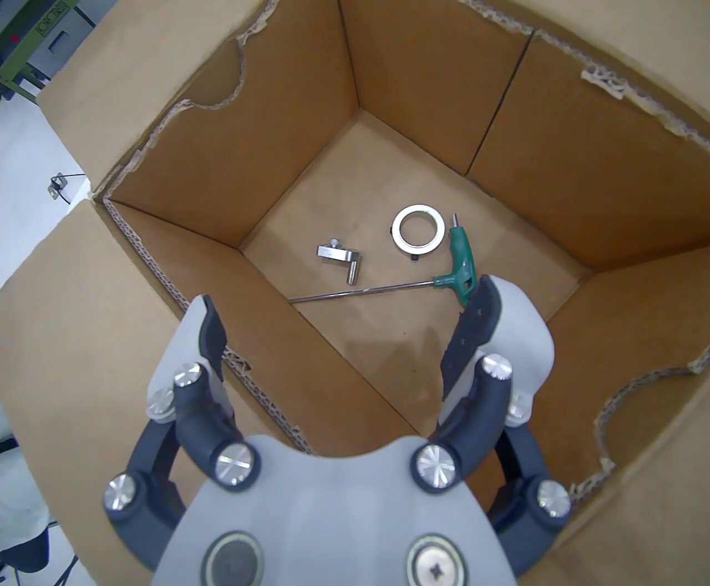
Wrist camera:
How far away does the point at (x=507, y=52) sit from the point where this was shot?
roughly 0.140 meters
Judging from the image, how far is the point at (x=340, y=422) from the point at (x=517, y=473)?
roughly 0.116 meters
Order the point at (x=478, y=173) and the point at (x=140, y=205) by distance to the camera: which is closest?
the point at (x=140, y=205)
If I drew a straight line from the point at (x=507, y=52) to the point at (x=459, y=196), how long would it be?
roughly 0.134 meters
